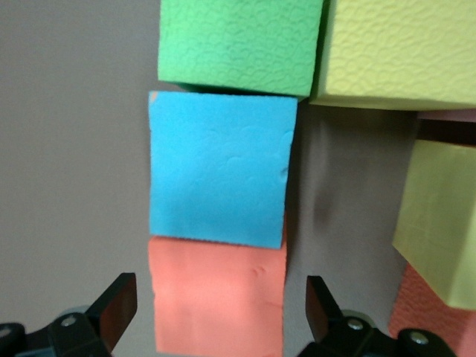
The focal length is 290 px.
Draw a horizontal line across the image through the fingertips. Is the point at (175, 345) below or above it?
below
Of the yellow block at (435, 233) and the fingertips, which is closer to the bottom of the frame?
the fingertips
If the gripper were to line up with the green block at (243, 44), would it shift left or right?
right
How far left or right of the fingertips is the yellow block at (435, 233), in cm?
right: 9.8 centimeters
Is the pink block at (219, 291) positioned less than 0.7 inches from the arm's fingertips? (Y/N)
N
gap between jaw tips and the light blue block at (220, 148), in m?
0.089 meters
